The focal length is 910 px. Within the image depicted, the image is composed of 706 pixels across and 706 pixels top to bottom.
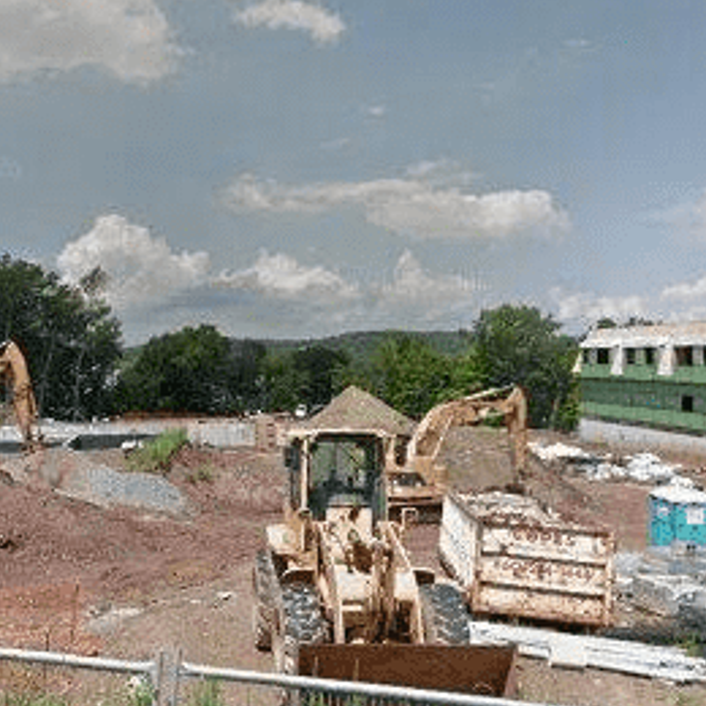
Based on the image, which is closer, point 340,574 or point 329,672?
point 329,672

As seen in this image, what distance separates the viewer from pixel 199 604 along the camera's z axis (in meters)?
15.1

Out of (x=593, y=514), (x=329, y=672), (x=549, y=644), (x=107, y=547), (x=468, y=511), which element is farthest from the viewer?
(x=593, y=514)

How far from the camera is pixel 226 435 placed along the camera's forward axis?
46.7 metres

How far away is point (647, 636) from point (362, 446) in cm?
496

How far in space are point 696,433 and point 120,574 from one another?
40913mm

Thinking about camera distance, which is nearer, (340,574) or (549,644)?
(340,574)

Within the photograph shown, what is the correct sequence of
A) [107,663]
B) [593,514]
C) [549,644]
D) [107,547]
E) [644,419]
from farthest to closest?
[644,419] > [593,514] > [107,547] > [549,644] > [107,663]

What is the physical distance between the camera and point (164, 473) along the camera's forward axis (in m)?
32.4

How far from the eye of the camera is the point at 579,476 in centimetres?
4106

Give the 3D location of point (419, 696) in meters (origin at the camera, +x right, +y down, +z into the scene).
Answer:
(0.25, 1.50, 4.07)

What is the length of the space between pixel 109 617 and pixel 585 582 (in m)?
7.18

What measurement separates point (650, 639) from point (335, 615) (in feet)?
21.5

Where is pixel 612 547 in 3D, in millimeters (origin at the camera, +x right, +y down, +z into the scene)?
(3591, 2868, 14288)

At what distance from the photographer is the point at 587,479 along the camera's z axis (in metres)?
40.0

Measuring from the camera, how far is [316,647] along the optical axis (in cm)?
834

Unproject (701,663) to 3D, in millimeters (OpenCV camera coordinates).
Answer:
(4309, 4043, 12875)

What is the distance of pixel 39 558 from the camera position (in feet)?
59.7

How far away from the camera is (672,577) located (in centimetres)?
1585

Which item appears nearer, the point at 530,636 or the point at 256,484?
the point at 530,636

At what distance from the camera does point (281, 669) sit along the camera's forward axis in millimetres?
10536

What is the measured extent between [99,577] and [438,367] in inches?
2570

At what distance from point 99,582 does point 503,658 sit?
1012 centimetres
